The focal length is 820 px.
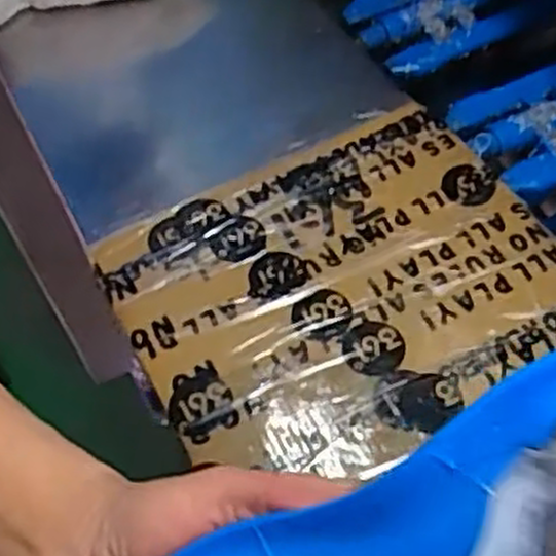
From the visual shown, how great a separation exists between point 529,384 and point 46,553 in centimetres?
18.3

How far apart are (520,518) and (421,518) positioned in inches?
1.63

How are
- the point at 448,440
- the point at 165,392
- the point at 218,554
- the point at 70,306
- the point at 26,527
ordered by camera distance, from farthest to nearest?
the point at 70,306, the point at 165,392, the point at 26,527, the point at 218,554, the point at 448,440

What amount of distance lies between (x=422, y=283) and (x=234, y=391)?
124 mm

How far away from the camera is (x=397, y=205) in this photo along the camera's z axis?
50.4 centimetres

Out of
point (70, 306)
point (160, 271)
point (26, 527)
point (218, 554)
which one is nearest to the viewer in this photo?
point (218, 554)

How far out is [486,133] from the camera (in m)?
0.567

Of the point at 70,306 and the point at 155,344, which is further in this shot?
the point at 70,306

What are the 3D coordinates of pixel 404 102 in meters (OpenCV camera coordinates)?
(0.087, -0.121, 0.552)

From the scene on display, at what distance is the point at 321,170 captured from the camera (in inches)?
20.65

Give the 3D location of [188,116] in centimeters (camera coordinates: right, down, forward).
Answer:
(-8.9, -16.2, 82.2)

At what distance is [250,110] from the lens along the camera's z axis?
79.1 centimetres

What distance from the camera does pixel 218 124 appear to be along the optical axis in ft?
2.718

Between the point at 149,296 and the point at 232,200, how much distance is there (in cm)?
8.2

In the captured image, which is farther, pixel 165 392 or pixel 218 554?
pixel 165 392

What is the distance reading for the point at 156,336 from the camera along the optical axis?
0.466 metres

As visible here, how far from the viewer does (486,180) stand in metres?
0.514

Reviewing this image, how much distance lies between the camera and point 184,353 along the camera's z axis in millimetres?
459

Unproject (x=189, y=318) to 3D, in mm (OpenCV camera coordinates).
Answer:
(-49, 22, 472)

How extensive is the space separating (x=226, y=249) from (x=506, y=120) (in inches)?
8.97

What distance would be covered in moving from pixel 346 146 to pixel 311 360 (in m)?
0.156

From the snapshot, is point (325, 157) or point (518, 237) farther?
point (325, 157)

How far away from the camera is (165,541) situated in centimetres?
28.1
